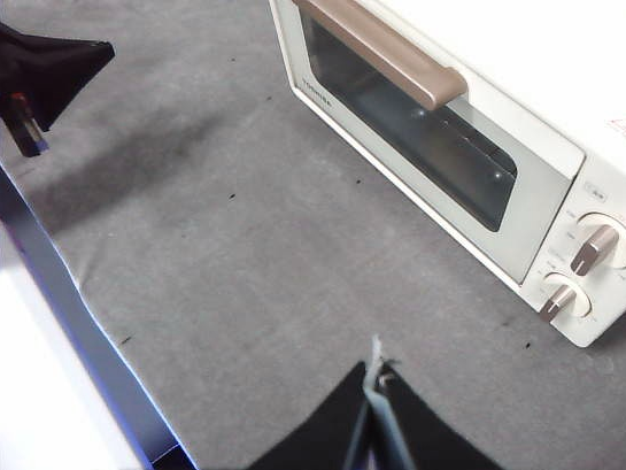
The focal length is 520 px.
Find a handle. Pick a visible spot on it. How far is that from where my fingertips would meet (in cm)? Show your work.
Where the fingertips would meet: at (373, 374), depth ≈ 13.4 cm
Handle: at (432, 85), depth ≈ 28.5 cm
Ahead = object depth - fingertip depth = 28.5 - 13.4 = 15.1 cm
Right of the fingertips ≈ 3.2 cm
Down from the fingertips ≈ -13.0 cm
Distance = √(ahead² + right² + down²) = √(15.1² + 3.2² + (-13.0)²) = 20.2 cm
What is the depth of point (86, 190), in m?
0.49
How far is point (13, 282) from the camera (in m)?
0.46
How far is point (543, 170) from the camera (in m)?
0.29
